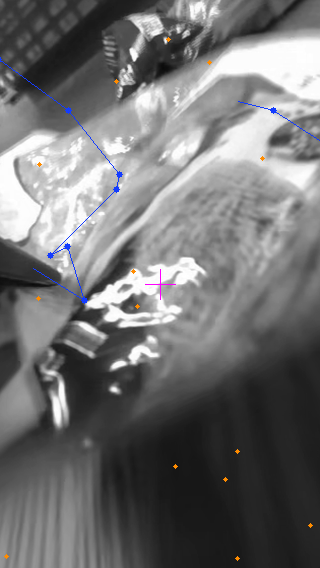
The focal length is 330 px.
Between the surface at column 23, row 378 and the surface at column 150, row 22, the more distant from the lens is the surface at column 150, row 22.
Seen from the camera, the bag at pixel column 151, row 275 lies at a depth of 103 mm.
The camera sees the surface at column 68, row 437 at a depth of 87 mm.
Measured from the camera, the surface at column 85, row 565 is 65 mm away.
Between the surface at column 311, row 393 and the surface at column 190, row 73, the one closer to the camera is the surface at column 311, row 393.
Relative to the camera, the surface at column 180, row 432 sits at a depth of 72 mm.
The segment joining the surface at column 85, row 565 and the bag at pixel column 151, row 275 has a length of 72 mm.
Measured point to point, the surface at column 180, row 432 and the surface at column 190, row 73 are 172 mm apart.
